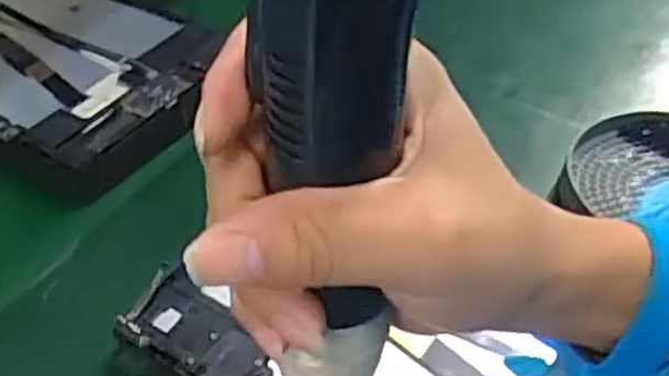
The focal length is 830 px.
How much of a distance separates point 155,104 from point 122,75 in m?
0.033

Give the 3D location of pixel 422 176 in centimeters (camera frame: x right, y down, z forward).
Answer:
(2.1, -0.3, 20.9)

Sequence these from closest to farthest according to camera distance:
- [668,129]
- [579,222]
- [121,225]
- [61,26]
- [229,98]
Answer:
[229,98] → [579,222] → [121,225] → [668,129] → [61,26]

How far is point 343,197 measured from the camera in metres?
0.198

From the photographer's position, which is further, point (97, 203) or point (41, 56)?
point (41, 56)

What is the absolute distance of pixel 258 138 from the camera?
0.722ft

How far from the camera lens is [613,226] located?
0.262 m

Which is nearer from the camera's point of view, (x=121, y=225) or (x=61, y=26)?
(x=121, y=225)

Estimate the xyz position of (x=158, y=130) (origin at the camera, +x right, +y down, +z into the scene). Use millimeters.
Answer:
(-95, -31, 443)

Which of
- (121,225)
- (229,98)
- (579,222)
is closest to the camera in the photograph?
(229,98)

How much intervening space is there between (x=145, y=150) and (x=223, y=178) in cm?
22.8

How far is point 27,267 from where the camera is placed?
384 millimetres

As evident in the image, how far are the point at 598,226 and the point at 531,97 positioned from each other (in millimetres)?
262

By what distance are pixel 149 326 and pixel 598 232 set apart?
0.171 meters

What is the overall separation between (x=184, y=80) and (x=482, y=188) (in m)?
0.282

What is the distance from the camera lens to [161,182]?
0.435m

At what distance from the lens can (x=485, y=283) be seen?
21.2 centimetres

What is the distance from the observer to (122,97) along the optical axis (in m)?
0.449

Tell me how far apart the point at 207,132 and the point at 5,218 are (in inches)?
9.76

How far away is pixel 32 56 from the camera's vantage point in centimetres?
47.4

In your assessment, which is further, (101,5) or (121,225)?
(101,5)

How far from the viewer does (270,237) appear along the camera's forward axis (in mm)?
197

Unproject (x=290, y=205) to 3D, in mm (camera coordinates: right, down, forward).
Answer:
(-11, 4, 199)
